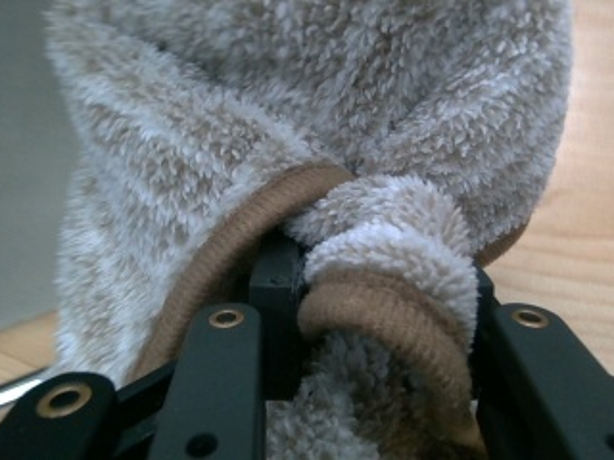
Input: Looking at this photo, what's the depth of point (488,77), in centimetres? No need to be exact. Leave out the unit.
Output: 8
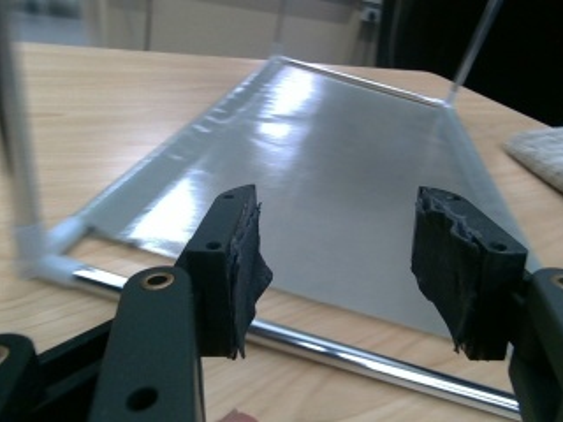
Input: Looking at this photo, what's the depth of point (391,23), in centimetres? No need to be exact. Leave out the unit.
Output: 150
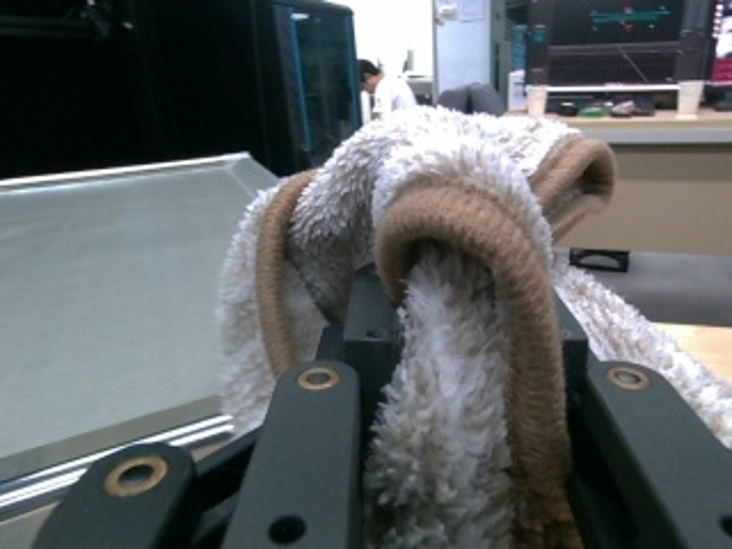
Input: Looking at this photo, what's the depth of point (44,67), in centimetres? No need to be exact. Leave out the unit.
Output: 127
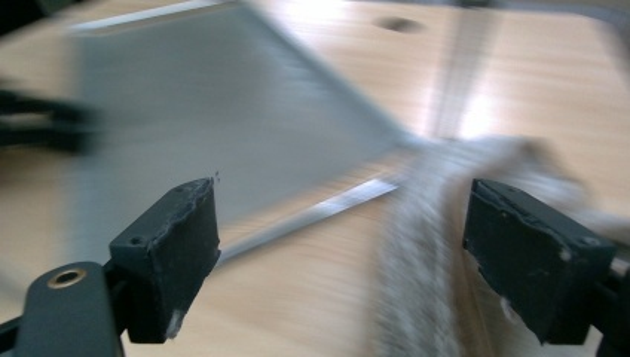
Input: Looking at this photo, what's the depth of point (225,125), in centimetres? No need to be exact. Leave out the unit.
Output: 29
